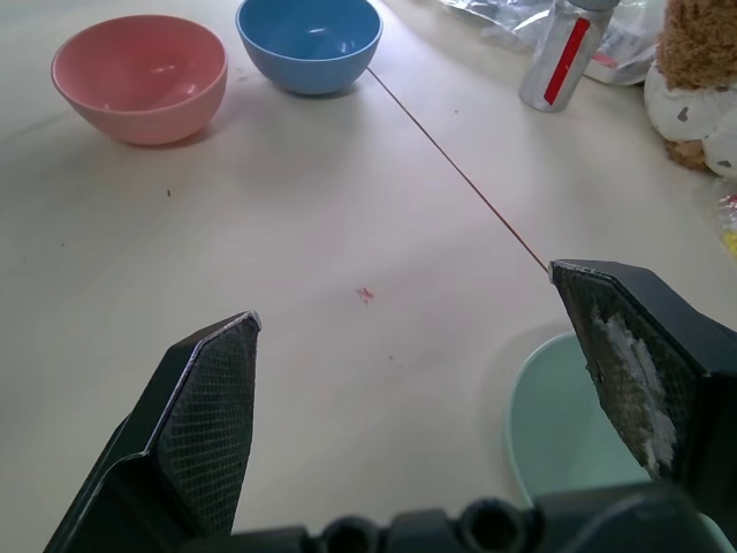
For this image, determine the depth of pixel (x=159, y=101). Tell me briefly.
Seen from the camera, pixel (x=159, y=101) lies at a depth of 0.397m.
What's the camera depth reading for pixel (x=587, y=175)? Tell me briefly.
Pixel (x=587, y=175) lies at roughly 0.412m from the camera.
Locate the pink bowl with one point.
(x=137, y=77)
